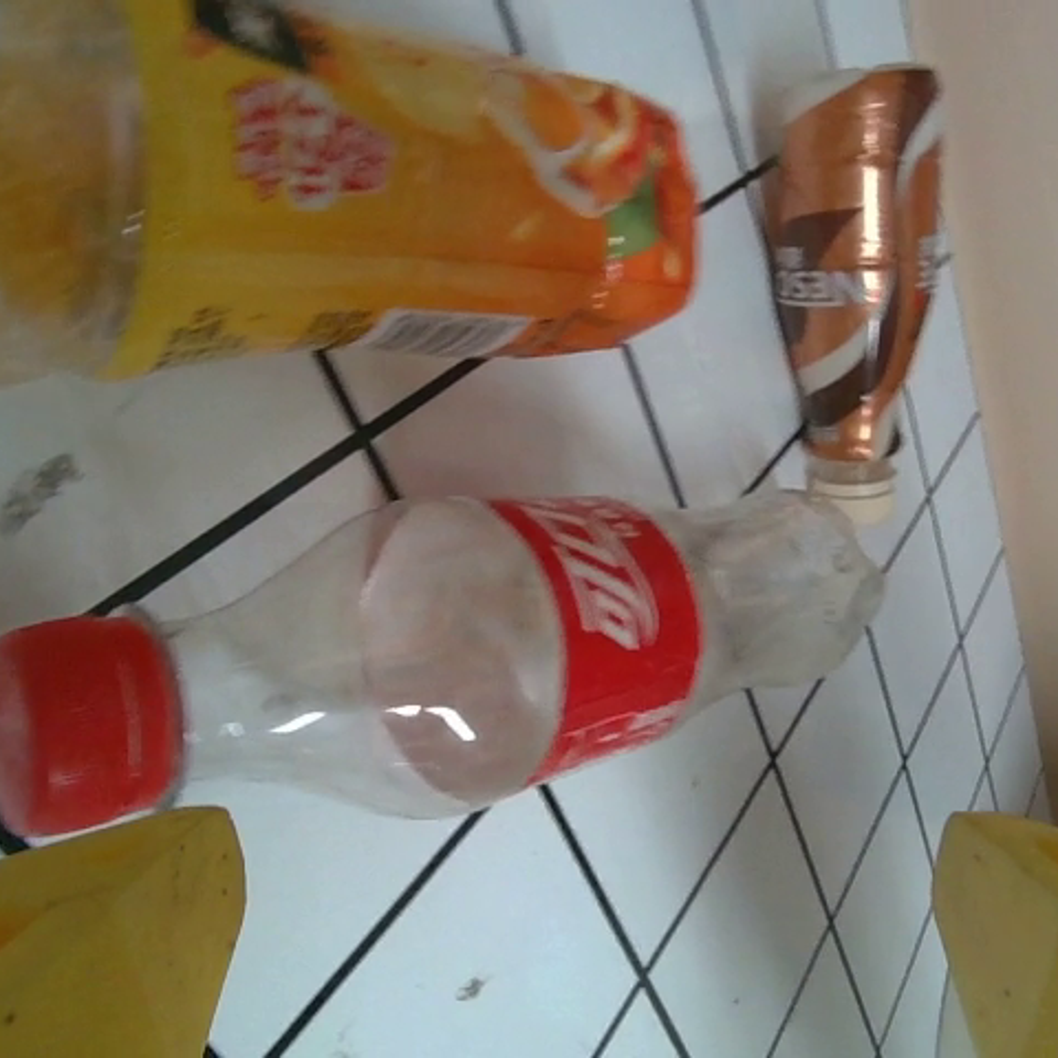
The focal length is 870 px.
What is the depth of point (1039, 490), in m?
0.577
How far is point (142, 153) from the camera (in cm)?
10.4
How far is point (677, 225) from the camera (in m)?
0.188
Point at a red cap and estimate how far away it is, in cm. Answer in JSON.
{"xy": [78, 695], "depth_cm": 11.4}
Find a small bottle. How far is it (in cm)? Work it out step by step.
Pixel: (455, 651)
Opposite edges: (378, 511), (477, 806)
Apparent size = √((477 - 378)² + (806 - 511)²) = 311 px
Actual size ≈ 5.7 cm
Depth = focal length · actual size / apparent size = 870 · 5.7 / 311 = 15.9 cm
